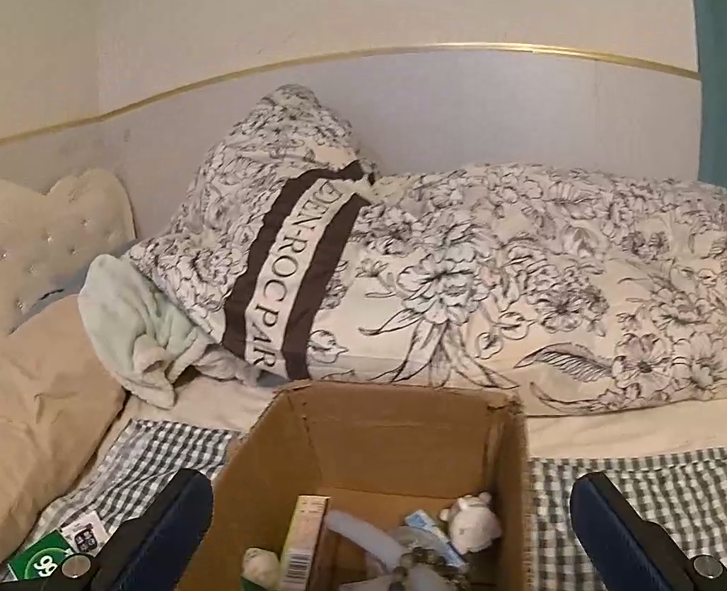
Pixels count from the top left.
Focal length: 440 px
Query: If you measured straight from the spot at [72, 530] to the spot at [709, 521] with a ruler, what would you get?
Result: ~74.3 centimetres
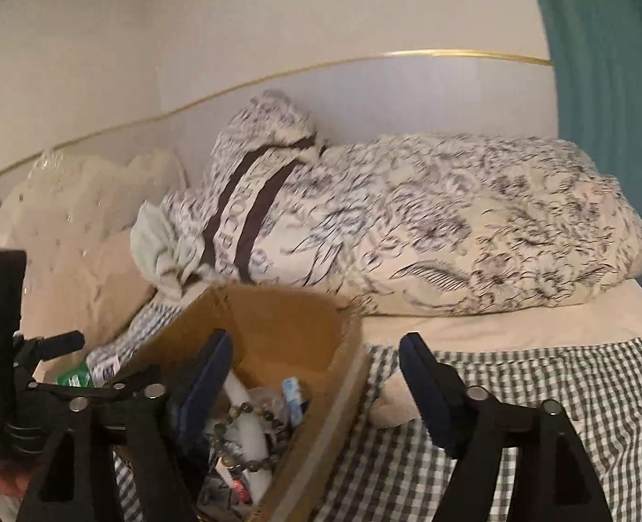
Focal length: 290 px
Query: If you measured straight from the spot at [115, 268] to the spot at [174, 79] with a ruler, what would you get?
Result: ~133.3 centimetres
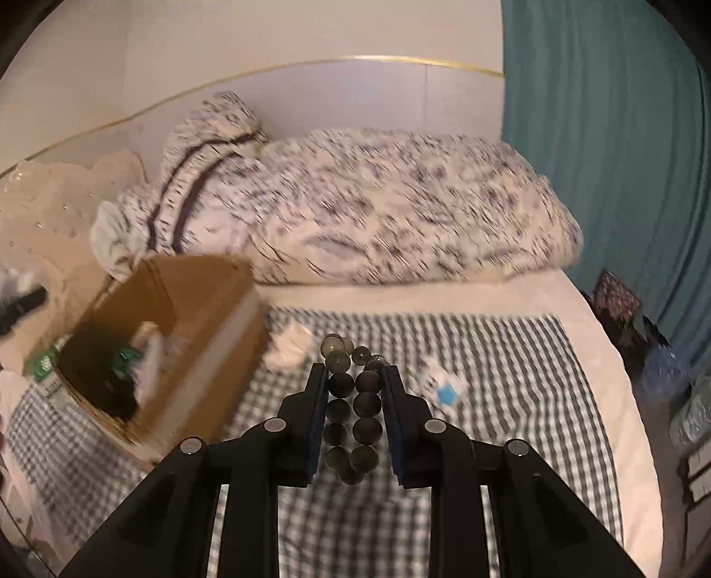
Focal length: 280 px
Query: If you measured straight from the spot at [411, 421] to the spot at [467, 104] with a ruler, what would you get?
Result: ~123.2 centimetres
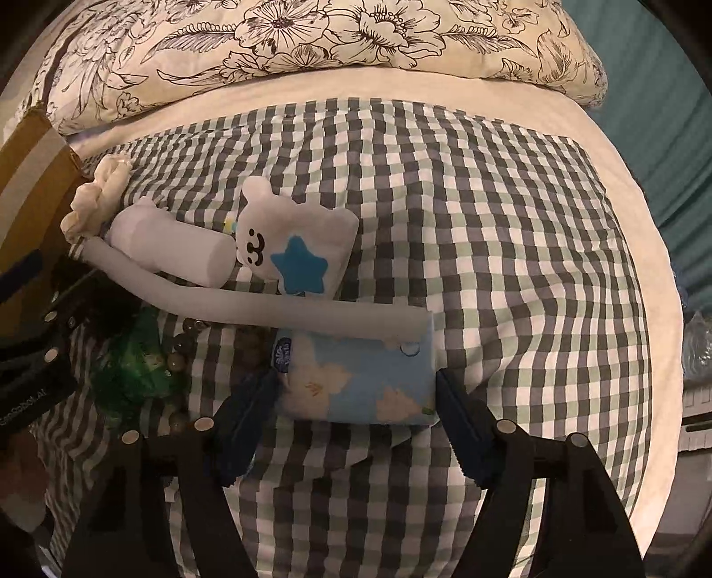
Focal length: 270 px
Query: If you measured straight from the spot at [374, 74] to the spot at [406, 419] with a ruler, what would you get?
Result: ~32.7 centimetres
